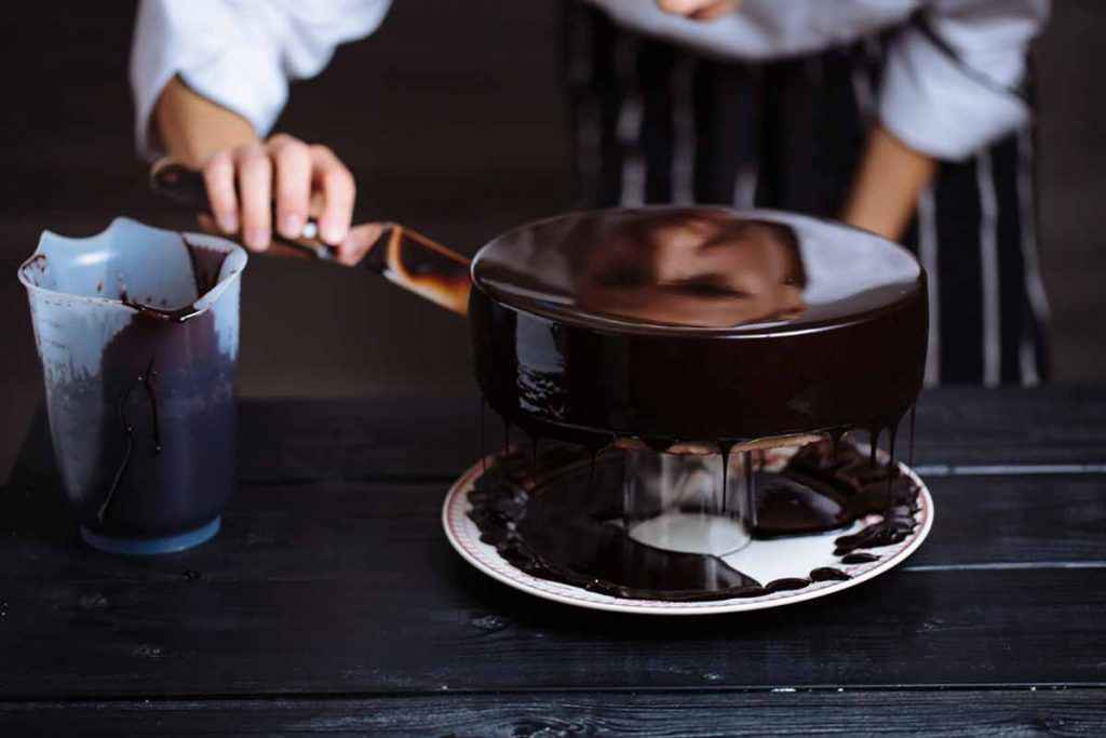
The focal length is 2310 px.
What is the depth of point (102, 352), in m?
1.041
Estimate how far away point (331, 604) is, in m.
1.044
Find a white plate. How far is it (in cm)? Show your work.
Position in the image: (657, 606)
Endpoints: (452, 544), (900, 563)
Size in the image = √((900 − 452)² + (563 − 544)²) = 448 px
Physical size ≈ 20.2 cm
Depth = focal length × physical size / size in the image = 2310 × 20.2 / 448 = 104.2 cm
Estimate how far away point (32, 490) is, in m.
1.170
